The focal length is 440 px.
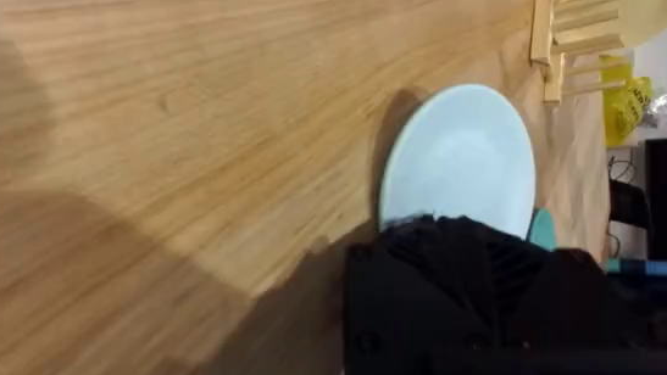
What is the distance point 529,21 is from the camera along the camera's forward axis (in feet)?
1.403

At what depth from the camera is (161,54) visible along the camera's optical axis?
112 mm

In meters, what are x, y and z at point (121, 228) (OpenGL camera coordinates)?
(-0.049, -0.009, -0.103)

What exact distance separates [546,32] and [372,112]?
31.8 cm

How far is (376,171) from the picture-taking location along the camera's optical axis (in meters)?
0.190

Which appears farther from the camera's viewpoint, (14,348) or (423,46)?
(423,46)

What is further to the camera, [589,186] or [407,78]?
[589,186]

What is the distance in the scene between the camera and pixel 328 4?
6.67 inches

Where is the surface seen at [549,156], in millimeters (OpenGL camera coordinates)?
(237, 34, -489)

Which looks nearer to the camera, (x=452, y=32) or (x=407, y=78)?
(x=407, y=78)

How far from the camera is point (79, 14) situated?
0.097 m

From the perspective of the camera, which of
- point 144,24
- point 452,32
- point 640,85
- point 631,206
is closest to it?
point 144,24

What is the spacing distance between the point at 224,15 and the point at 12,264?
84 millimetres

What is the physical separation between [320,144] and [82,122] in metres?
0.083

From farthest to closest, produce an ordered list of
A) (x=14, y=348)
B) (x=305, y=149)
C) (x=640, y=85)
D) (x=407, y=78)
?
(x=640, y=85)
(x=407, y=78)
(x=305, y=149)
(x=14, y=348)

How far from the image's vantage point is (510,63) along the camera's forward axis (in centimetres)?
37.4

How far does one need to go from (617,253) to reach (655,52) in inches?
41.01

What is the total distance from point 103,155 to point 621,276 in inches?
113.25

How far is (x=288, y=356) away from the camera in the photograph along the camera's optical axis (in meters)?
0.147

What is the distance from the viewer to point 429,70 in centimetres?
24.2

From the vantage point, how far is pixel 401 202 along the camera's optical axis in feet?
0.652

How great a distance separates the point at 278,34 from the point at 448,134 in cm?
9.4

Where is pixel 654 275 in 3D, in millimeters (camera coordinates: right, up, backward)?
(1680, -463, -2325)
